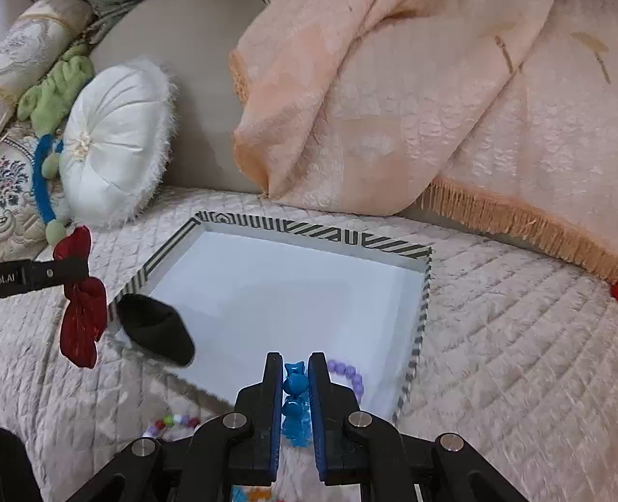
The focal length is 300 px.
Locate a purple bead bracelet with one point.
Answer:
(351,373)

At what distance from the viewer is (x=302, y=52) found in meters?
0.349

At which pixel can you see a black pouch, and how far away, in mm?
[156,328], 247 mm

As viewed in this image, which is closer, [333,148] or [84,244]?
[84,244]

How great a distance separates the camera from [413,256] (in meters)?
0.324

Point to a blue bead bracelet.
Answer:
[295, 402]

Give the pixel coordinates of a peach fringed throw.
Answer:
(454, 90)

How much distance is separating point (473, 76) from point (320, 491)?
1.452 ft

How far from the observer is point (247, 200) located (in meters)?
0.525

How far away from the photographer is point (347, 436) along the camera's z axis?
0.070 meters

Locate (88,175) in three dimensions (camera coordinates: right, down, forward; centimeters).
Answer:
(-44.0, -17.1, 46.8)

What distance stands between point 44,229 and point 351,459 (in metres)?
0.810

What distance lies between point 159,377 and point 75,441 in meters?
0.129

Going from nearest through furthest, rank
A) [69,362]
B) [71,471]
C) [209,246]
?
[71,471] < [69,362] < [209,246]

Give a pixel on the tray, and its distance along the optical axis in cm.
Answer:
(310, 230), 36.5 cm

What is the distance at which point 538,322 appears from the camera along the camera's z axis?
25.5 cm

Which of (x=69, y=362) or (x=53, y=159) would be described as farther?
(x=53, y=159)

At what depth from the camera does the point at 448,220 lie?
38.2 centimetres

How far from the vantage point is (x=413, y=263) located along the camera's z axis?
1.075ft

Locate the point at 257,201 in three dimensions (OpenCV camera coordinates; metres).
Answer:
(-0.090, -0.089, 0.518)

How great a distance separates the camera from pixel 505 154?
289 millimetres

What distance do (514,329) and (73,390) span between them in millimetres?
505
